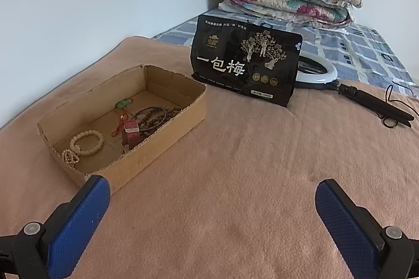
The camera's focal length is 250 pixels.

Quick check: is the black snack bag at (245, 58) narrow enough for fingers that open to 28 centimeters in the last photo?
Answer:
yes
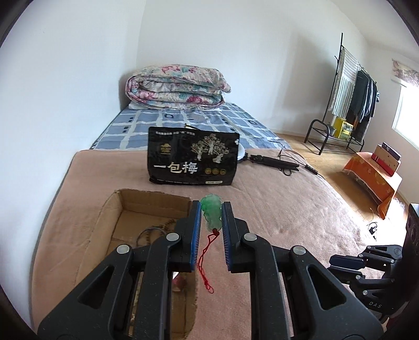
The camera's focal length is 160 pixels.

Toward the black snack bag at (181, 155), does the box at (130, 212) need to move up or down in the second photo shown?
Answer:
up
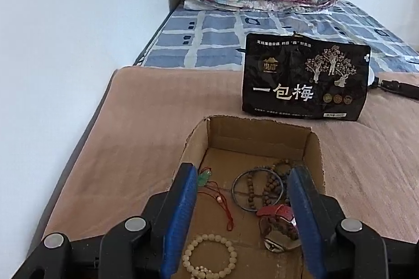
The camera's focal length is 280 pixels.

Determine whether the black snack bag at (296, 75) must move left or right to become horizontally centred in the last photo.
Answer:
left
